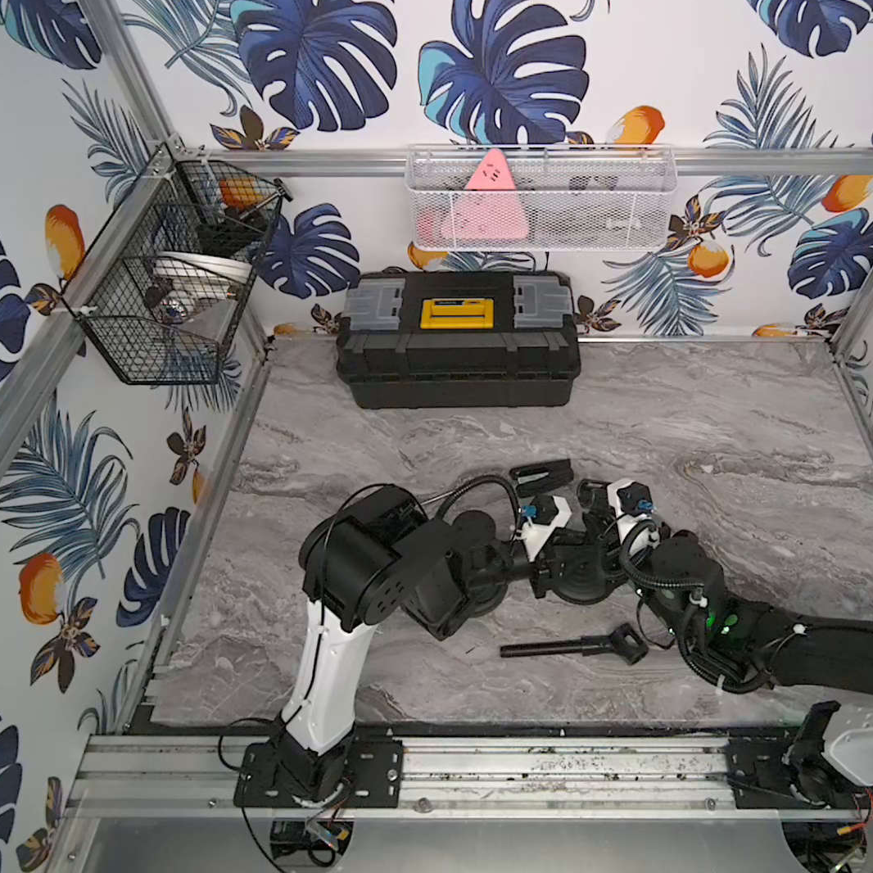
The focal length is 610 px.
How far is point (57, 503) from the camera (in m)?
0.73
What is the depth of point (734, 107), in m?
0.90
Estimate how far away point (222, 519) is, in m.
0.99
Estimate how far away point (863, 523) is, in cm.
98.5
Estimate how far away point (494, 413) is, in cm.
112.1
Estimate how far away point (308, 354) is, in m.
1.22
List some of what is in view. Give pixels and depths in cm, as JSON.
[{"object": "pink triangular object", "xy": [490, 205], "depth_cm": 93.8}, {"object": "black wire basket", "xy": [160, 297], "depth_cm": 85.1}, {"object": "black plastic toolbox", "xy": [411, 339], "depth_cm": 99.5}]
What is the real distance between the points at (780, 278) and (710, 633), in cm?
75.9
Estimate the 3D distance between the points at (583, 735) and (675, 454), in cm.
48.1
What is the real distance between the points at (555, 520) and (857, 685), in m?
0.38
